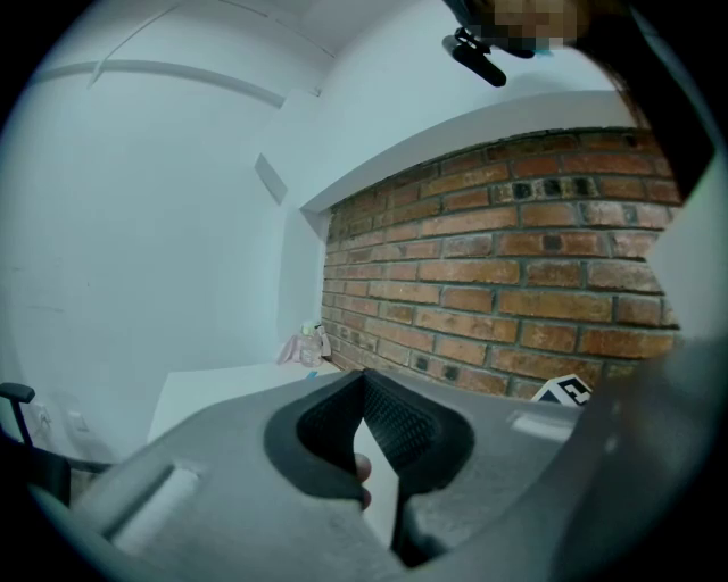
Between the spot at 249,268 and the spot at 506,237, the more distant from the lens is the spot at 249,268.
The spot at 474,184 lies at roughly 33.1 cm from the camera.
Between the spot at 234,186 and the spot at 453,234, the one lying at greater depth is the spot at 234,186.
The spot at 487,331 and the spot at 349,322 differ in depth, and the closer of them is the spot at 487,331.
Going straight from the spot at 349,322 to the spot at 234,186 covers 79.6 cm.
